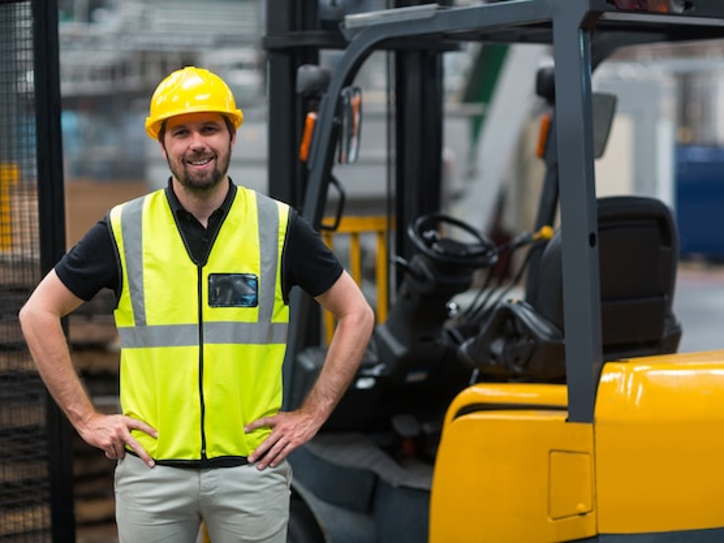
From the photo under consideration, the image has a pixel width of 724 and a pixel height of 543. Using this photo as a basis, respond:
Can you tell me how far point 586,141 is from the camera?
3.37 meters

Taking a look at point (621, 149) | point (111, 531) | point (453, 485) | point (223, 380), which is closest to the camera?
point (223, 380)

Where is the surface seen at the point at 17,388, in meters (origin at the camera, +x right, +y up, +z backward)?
(-1.15, -0.39, -4.29)

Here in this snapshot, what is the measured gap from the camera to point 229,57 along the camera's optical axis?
14961 mm

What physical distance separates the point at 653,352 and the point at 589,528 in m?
0.88

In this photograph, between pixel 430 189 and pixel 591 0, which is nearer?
pixel 591 0

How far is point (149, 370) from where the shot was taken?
10.2 ft

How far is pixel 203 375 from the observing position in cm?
307

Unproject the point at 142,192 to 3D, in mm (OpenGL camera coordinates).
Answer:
(-2379, 861, -13965)

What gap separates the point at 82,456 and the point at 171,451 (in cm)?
320

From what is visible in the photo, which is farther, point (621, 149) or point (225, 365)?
point (621, 149)

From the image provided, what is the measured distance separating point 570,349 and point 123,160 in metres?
18.3

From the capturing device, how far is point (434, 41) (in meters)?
4.67

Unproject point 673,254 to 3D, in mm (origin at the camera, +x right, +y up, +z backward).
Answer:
(989, 54, -4077)

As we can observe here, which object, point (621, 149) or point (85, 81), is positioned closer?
point (621, 149)

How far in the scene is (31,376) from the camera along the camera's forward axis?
4303mm

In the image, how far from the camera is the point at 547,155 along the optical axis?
5223 millimetres

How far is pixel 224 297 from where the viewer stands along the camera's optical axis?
309 cm

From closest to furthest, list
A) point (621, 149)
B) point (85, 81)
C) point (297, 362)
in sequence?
point (297, 362) < point (621, 149) < point (85, 81)

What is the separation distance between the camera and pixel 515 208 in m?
15.4

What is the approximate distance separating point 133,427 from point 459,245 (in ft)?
6.64

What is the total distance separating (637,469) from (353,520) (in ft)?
5.14

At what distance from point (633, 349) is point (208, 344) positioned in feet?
5.27
